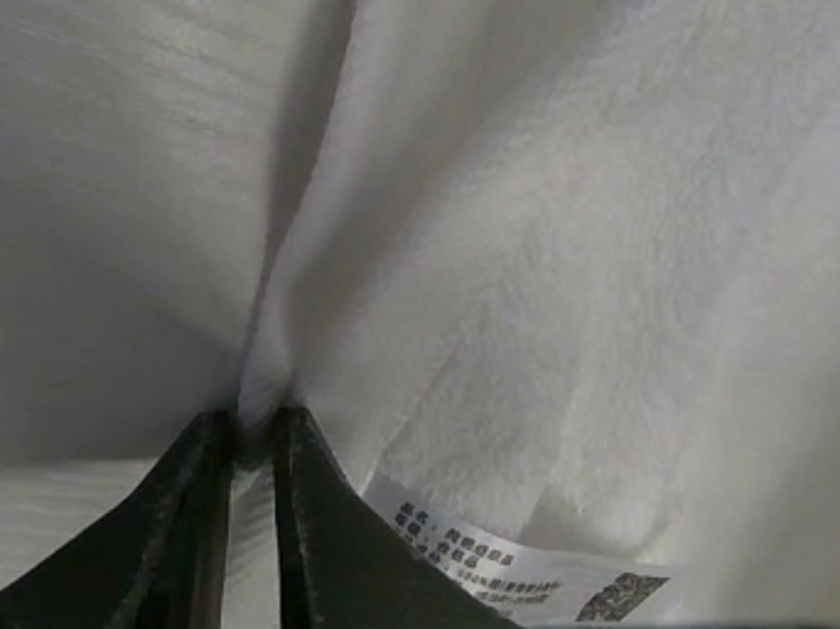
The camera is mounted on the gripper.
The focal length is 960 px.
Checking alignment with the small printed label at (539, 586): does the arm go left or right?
right

